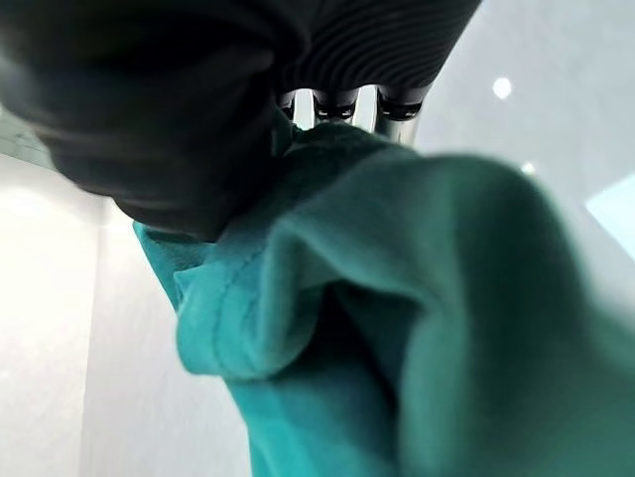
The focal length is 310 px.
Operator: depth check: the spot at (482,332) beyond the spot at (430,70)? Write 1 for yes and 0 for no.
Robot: 0
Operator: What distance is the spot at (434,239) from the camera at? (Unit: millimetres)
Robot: 61
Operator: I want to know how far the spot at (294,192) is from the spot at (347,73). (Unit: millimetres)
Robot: 37
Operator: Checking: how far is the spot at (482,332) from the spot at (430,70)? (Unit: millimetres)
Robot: 70
